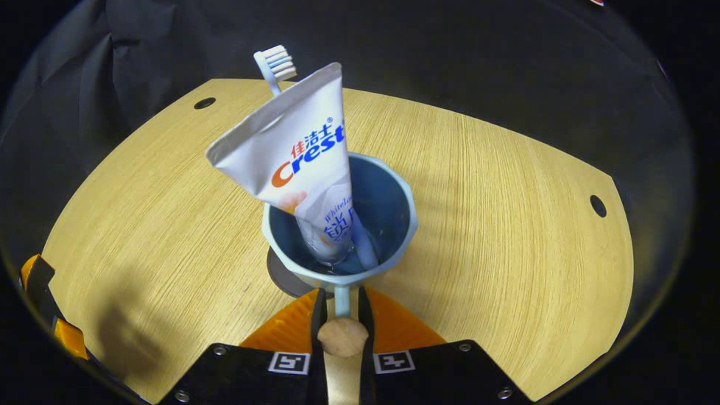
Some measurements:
### I need to know: is the spot at (194, 274) over 80 mm from the camera?
[a] Yes
[b] No
[a]

### what depth is the spot at (140, 157) at
[a] 459 mm
[b] 267 mm
[b]

### distance from camera to the spot at (224, 30)?
[a] 185 mm
[b] 120 mm
[c] 284 mm
[d] 437 mm
[c]

### am i right that the spot at (456, 174) is further from camera than the spot at (475, 249)
[a] Yes
[b] No
[a]

### What depth does the camera see the spot at (326, 47) at?
[a] 195 mm
[b] 309 mm
[b]

